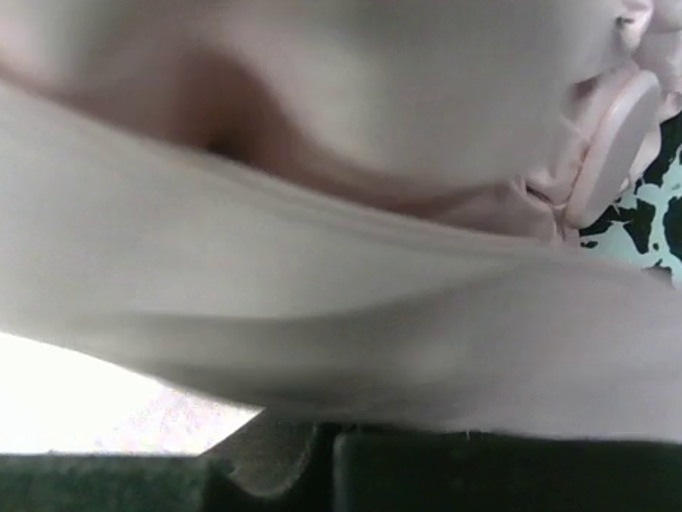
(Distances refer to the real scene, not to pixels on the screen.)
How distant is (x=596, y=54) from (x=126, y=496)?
82mm

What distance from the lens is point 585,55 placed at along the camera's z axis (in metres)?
0.085

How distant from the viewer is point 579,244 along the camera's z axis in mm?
116

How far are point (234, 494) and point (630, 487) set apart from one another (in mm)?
22

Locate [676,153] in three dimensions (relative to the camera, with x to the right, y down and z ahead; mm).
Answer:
(60, -18, 110)

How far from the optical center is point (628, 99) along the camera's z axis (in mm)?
92

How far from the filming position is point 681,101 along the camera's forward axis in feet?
0.349

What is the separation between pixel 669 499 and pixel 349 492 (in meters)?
0.016

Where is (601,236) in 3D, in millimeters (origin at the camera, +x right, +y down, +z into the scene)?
(50, -4, 119)

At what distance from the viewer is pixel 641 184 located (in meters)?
0.114

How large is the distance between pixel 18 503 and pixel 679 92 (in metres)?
0.109

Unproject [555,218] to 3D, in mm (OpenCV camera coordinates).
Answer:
(34, -6, 99)

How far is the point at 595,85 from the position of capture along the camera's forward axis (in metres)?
0.090

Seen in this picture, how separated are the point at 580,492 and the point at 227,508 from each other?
2.0 cm

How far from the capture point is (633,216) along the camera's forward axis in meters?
0.116

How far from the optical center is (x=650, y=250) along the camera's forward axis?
4.50 inches

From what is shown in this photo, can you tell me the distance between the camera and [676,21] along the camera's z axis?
96 millimetres

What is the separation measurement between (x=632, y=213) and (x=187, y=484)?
10.5 cm
